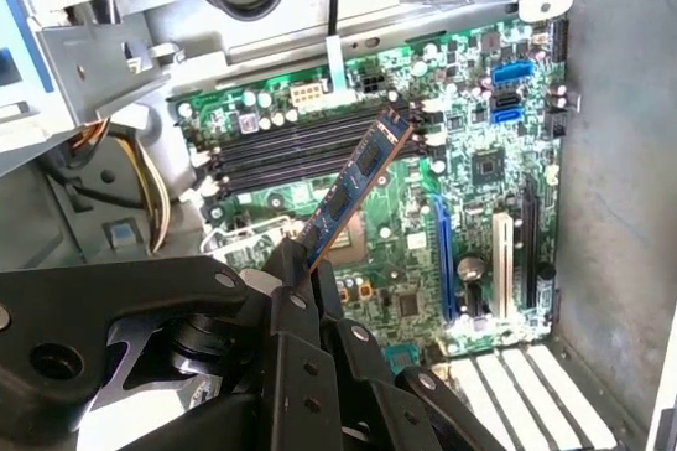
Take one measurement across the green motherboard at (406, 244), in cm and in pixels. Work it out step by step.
Physical span ≈ 23.3 cm
Endpoints: (368, 57), (431, 362)
Span in pixels = sqrt((431 - 368)^2 + (362 - 57)^2) = 311 px
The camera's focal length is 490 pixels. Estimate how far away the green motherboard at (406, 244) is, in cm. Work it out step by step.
Depth = focal length * physical span / span in pixels = 490 * 23.3 / 311 = 36.7 cm
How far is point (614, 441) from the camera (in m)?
0.31
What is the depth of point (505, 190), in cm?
34.0
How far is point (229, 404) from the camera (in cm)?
8.3
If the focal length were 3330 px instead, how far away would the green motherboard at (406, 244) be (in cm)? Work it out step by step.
Depth = focal length * physical span / span in pixels = 3330 * 23.3 / 311 = 249.5 cm
